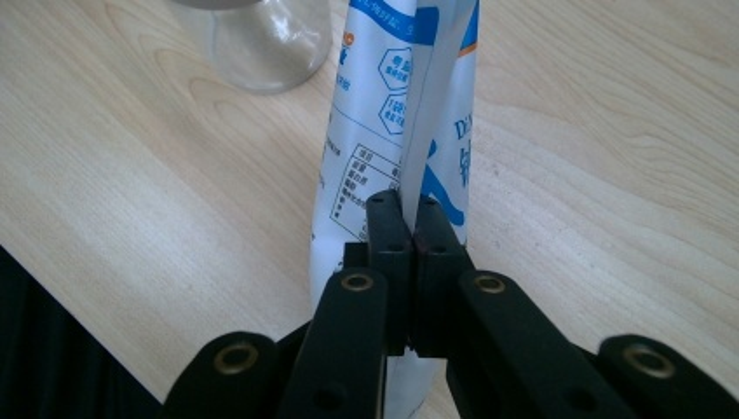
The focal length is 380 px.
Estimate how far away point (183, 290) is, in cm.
20.6
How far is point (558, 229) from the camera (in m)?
0.214
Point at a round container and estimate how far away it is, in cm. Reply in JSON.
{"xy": [262, 39], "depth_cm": 17.6}
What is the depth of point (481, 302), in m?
0.067
